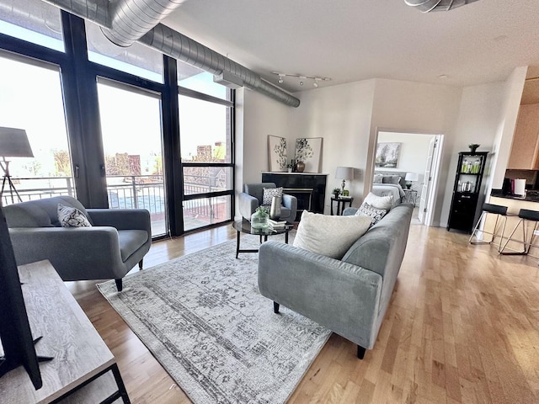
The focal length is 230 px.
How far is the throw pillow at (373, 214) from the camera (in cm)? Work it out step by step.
Edges: (361, 205), (380, 219)
True size ≈ 27.8 cm
Apparent size = √((380 − 361)² + (219 − 205)²) = 24 px
Distance from the camera = focal length × true size ÷ apparent size = 230 × 27.8 ÷ 24 = 266.4 cm
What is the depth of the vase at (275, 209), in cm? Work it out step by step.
Edges: (276, 195), (274, 220)
True size ≈ 32.8 cm
Apparent size = √((276 − 274)² + (220 − 195)²) = 25 px
Distance from the camera = focal length × true size ÷ apparent size = 230 × 32.8 ÷ 25 = 301.8 cm
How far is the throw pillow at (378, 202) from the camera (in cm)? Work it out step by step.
Edges: (363, 199), (393, 204)
True size ≈ 34.3 cm
Apparent size = √((393 − 363)² + (204 − 199)²) = 30 px
Distance from the camera = focal length × true size ÷ apparent size = 230 × 34.3 ÷ 30 = 263.0 cm
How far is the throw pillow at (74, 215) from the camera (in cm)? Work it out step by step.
Edges: (57, 218), (87, 218)
True size ≈ 25.9 cm
Apparent size = 87 − 57 = 30 px
Distance from the camera = focal length × true size ÷ apparent size = 230 × 25.9 ÷ 30 = 198.6 cm
